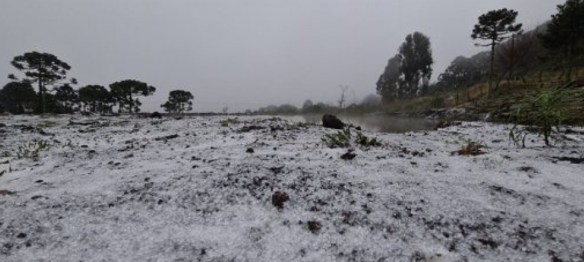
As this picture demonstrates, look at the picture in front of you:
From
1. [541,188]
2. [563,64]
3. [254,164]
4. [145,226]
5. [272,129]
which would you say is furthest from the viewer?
[563,64]

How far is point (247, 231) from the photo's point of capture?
1.97 m

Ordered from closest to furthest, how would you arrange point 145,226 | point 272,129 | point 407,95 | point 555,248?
point 555,248 → point 145,226 → point 272,129 → point 407,95

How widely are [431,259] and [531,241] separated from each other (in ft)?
1.89

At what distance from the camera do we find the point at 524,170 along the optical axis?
2.88 m

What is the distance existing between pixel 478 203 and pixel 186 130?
6.90 m

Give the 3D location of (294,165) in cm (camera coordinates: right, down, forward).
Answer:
(3, 37, 332)

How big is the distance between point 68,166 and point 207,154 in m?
1.67

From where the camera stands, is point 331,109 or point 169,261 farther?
point 331,109

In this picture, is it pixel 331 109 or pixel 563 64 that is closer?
pixel 563 64

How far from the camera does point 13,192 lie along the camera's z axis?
2715 mm

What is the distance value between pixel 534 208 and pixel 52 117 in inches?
1033

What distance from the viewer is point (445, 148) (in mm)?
4405

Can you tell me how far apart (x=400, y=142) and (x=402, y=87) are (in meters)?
54.7

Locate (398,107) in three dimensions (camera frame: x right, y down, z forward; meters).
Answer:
(15.47, -3.40, 44.65)

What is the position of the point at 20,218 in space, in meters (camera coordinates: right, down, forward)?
(-1.88, 0.61, 2.12)

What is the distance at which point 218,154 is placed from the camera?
3.99 meters

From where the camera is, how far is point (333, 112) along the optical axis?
50.2m

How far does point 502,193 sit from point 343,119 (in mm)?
23294

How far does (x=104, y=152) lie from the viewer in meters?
4.73

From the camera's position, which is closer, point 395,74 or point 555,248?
point 555,248

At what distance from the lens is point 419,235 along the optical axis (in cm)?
183

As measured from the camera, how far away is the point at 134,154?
170 inches
